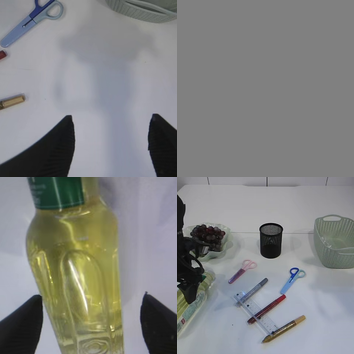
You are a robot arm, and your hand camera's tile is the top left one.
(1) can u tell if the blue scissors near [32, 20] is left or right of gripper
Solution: left
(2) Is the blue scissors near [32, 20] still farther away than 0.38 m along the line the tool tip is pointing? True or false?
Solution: False
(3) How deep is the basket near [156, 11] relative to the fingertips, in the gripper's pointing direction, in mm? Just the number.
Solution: 179
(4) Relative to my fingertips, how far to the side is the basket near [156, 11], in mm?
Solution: right 69
